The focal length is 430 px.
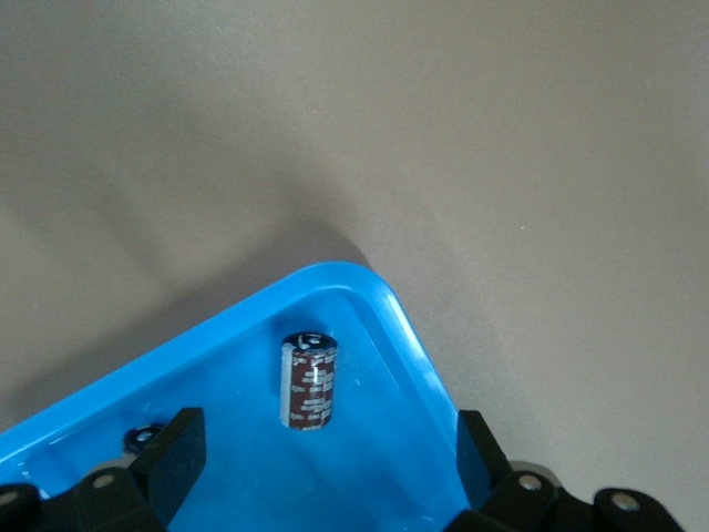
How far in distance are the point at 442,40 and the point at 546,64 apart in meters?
0.059

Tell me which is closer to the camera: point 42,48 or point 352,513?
point 42,48

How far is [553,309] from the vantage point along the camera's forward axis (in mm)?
265

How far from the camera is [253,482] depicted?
0.267 m

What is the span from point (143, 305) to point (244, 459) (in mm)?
111

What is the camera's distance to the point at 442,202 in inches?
9.47

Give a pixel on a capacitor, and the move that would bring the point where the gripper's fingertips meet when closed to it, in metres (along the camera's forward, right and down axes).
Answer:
(308,380), offset (0.057, -0.015, -0.006)

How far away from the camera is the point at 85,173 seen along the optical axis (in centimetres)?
21.6

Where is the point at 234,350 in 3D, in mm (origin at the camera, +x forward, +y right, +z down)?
(245, -71, 46)

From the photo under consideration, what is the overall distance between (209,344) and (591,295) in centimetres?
22.5

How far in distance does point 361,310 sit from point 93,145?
0.162 metres

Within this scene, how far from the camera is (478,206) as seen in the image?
0.244 m

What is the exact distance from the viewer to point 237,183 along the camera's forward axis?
226mm

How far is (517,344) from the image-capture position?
0.267m

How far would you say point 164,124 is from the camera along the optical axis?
215mm

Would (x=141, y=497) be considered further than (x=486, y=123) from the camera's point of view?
No

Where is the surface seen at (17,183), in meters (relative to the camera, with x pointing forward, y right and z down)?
(0.214, -0.171, -0.044)

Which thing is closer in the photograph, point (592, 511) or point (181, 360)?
point (592, 511)
